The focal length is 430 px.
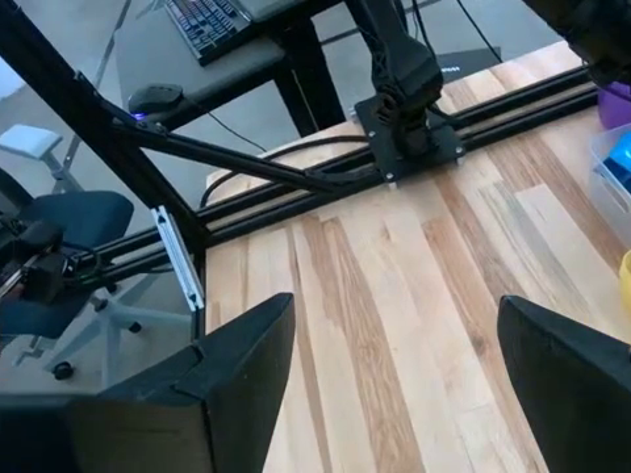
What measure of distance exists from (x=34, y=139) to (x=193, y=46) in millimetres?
686

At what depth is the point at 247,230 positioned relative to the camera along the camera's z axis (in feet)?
2.236

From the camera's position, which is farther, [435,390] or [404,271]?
[404,271]

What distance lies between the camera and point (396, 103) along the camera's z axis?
0.534 meters

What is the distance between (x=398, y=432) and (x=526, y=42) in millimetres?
2331

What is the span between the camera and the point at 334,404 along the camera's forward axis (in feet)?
1.532

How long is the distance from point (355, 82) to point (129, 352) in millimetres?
1660

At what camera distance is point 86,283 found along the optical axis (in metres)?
0.720

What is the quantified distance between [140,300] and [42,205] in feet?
1.609

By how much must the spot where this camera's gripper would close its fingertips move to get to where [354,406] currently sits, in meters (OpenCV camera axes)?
(0.021, 0.165, 0.349)

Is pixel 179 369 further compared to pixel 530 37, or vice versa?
pixel 530 37

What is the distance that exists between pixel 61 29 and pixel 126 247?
411.7 centimetres

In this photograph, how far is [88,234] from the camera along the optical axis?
1.373m

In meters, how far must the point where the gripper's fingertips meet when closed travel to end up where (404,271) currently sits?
0.443

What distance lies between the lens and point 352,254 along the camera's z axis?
586 millimetres

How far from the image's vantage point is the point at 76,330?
171.5cm

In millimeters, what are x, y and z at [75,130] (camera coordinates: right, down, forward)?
(-275, -122, 520)

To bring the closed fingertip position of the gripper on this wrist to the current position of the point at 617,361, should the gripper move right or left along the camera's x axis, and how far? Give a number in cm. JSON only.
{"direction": "right", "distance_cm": 2.7}

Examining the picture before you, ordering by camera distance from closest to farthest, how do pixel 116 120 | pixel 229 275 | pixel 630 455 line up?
pixel 630 455 → pixel 116 120 → pixel 229 275

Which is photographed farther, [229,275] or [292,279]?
[229,275]

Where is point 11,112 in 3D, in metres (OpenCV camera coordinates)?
(-2.346, -0.964, 3.544)

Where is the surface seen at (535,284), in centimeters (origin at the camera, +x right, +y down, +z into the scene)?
(25.2, 5.5, 46.5)

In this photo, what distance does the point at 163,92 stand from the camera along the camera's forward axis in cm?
87.5

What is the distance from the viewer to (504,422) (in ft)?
1.293

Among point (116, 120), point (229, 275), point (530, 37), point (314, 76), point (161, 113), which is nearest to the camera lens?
point (116, 120)

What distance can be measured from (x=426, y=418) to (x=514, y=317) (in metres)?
0.376

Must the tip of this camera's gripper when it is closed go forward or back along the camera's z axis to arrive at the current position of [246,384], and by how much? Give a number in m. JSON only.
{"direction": "back", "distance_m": 0.033}
